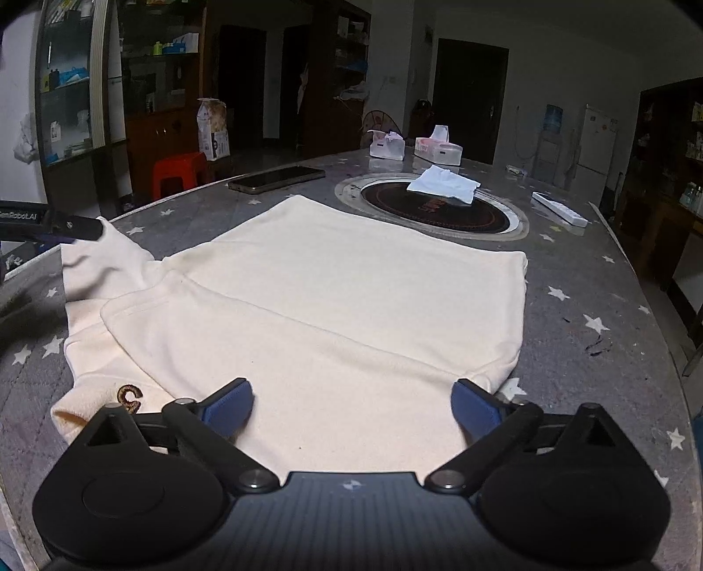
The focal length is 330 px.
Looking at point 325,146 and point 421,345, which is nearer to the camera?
point 421,345

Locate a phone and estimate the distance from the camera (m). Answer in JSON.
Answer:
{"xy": [277, 179], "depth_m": 0.487}

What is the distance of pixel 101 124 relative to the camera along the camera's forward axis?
3.515ft

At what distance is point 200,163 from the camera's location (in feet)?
5.765

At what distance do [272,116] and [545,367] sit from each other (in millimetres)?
5113

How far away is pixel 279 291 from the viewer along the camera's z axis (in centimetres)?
23.4

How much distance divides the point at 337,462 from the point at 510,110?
5008 millimetres

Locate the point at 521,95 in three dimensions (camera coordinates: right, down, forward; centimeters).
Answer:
(237.9, -291.3, 341.5)

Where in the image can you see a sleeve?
[101, 259]

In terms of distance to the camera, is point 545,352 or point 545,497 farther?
point 545,352

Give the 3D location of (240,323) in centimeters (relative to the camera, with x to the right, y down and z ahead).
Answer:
(-6.7, 1.2, 19.0)

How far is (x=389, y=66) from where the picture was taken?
338.3 centimetres

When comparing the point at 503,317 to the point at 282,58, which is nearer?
the point at 503,317

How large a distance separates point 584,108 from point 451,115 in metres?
1.979

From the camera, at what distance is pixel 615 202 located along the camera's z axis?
125.03 inches

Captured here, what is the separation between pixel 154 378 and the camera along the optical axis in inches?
5.90

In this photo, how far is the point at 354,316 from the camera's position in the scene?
8.60 inches

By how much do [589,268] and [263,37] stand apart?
17.779 ft

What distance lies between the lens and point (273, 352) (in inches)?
6.84
